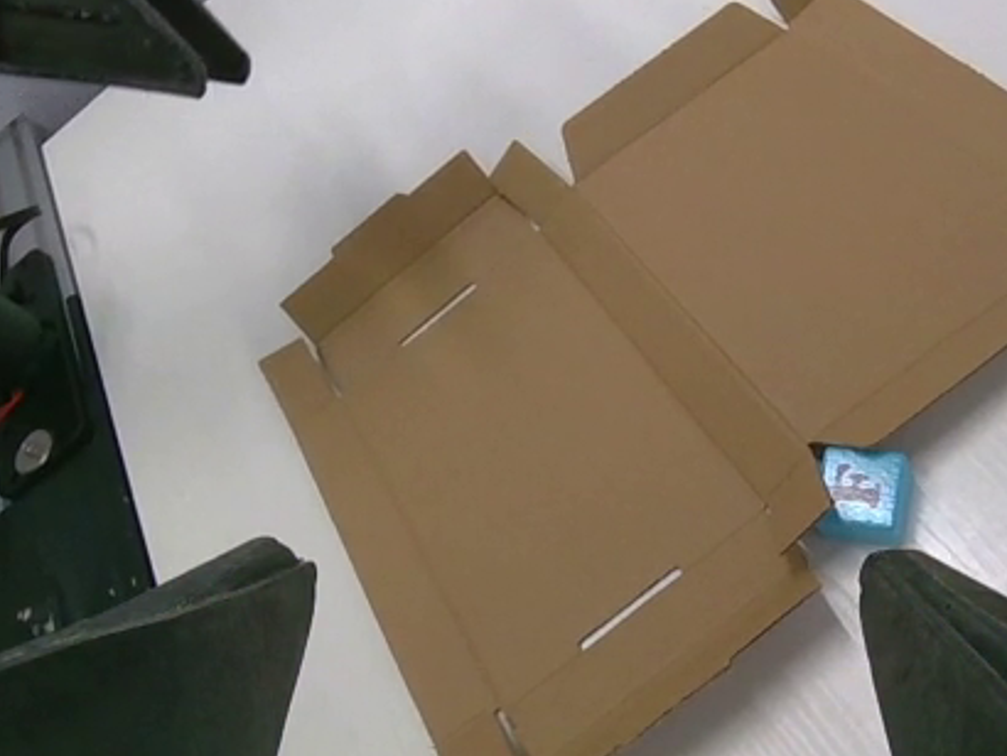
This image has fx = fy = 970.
For the sentence 'the cardboard at (x=568, y=389) is ___ than the small blue cube at (x=868, y=487)', which word would give a correct statement, smaller or bigger? -> bigger
Which one is the better candidate to be covered up by placing the other over it, the cardboard at (x=568, y=389) or the small blue cube at (x=868, y=487)? -> the small blue cube
